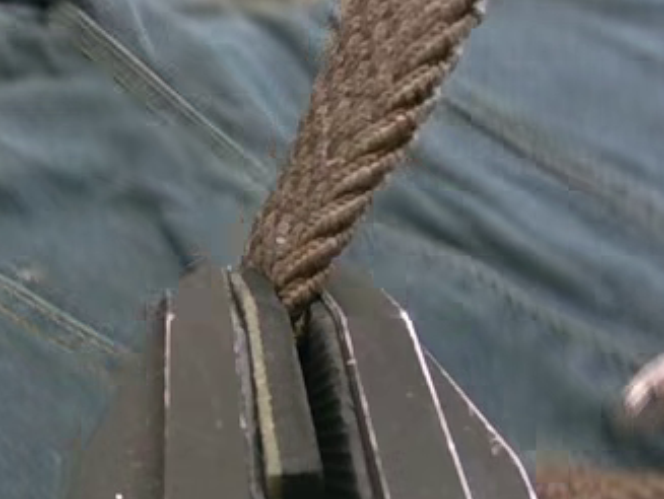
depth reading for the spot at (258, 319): 7.7 cm
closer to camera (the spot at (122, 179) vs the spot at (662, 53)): the spot at (122, 179)
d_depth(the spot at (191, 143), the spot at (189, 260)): 3.8 cm
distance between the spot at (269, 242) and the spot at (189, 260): 13.7 cm
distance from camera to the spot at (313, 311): 8.1 cm
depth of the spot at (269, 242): 8.9 cm
